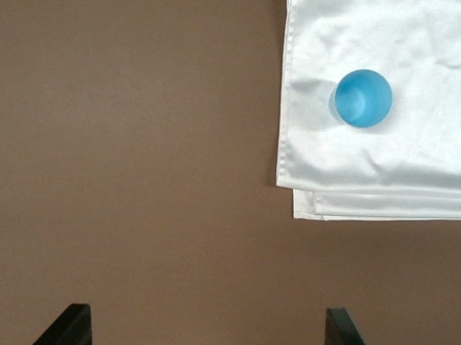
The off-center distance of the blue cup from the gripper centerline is 18 centimetres to the right.
